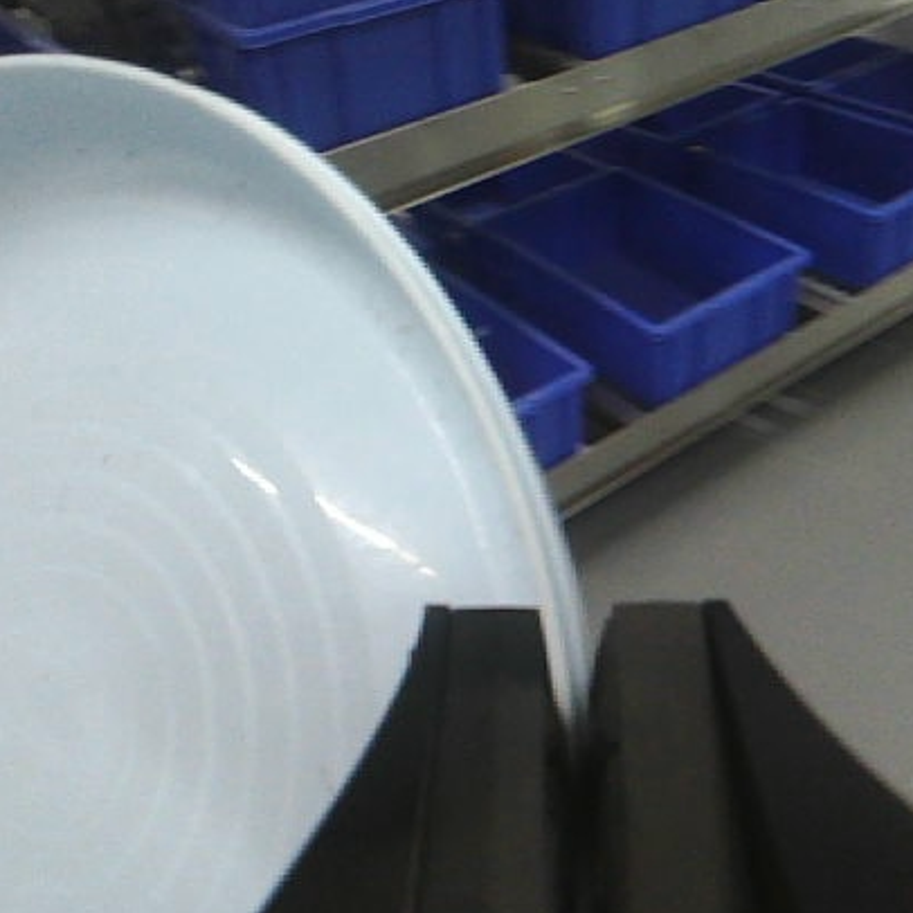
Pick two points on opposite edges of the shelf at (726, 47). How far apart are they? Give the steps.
Real span ≈ 9.3 cm
Opposite edges: (717, 20), (738, 80)
Span in the image = √((738 - 717)² + (80 - 20)²) = 64 px
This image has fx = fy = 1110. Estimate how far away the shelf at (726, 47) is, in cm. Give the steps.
Depth = focal length × real span / span in the image = 1110 × 9.3 / 64 = 161.3 cm
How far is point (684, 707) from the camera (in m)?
0.101
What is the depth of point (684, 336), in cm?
177.7
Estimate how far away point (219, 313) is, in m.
0.181
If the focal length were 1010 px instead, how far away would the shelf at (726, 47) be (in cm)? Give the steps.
Depth = focal length × real span / span in the image = 1010 × 9.3 / 64 = 146.8 cm
